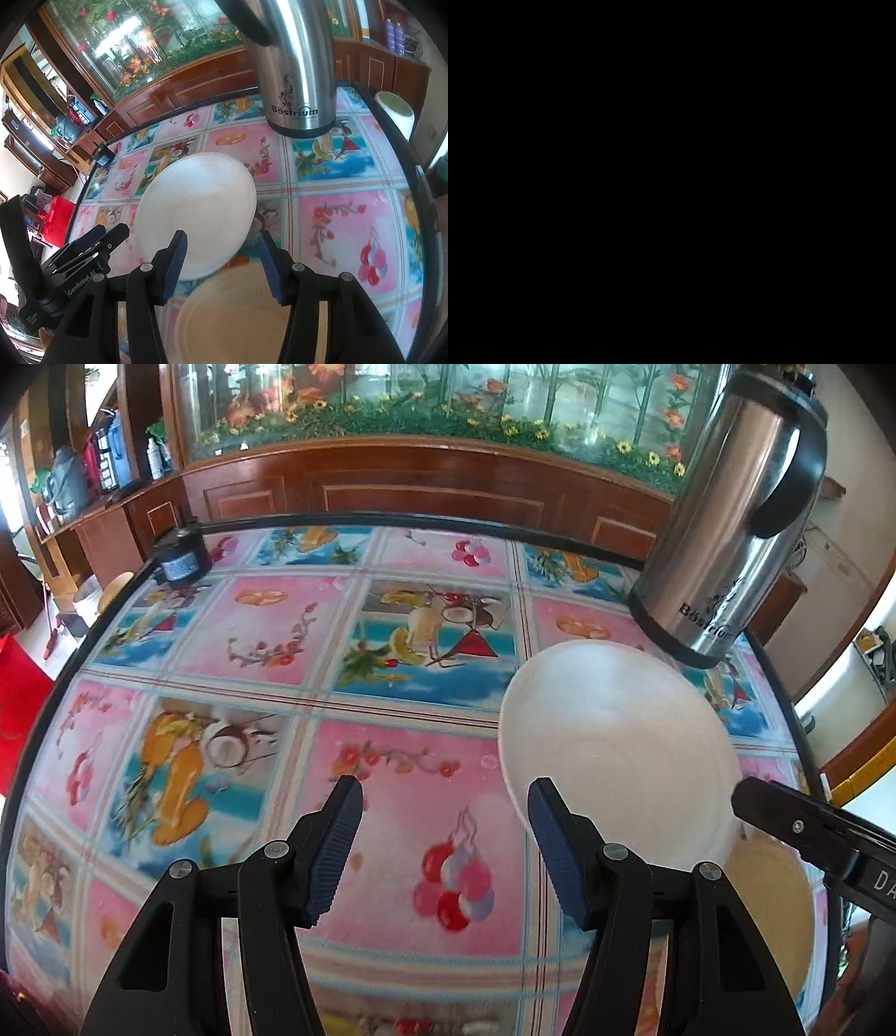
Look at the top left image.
### Pixel <110, 89> is less than 200 cm from camera, true? True or false?
true

### Of pixel <228, 226> and the cream bowl at <238, 316>, which one is farther from the camera?
Pixel <228, 226> is more distant.

### Could you estimate how far pixel <101, 100> is from the camera in centimetres?
Pixel <101, 100> sits about 100.5 cm away.

### Judging from the image, how far is pixel <101, 100> from the cream bowl at <238, 316> in centimetres?
157.7 cm or so.

### What's the as-the-crow-flies distance from pixel <247, 60> to pixel <246, 86> in centimetres?
They're about 17.8 cm apart.

### how far is pixel <267, 318> from pixel <228, 226> in real life
(Unit: centimetres)
The distance is about 11.5 cm.

### How far away from the viewer does pixel <284, 276> sit in centimetres?
Looks like 7.2 cm.

